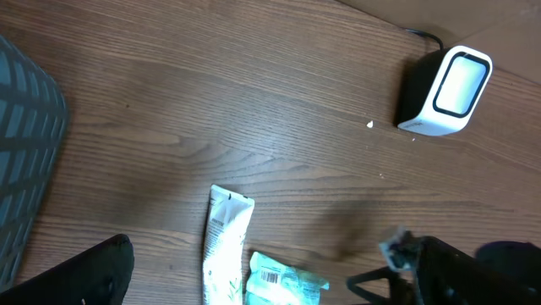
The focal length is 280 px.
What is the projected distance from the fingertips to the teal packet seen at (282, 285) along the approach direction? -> The along-axis distance from the fingertips to the teal packet seen at (282, 285) works out to 17.5 centimetres.
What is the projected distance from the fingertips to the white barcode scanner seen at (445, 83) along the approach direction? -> The along-axis distance from the fingertips to the white barcode scanner seen at (445, 83) works out to 31.8 centimetres.
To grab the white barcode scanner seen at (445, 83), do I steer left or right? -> In this image, the white barcode scanner seen at (445, 83) sits on the gripper's right.
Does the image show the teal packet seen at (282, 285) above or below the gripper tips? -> The teal packet seen at (282, 285) appears below the gripper tips in the image.
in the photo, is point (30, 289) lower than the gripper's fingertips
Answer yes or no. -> Yes.
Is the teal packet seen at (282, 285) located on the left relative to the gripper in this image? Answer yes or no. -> no
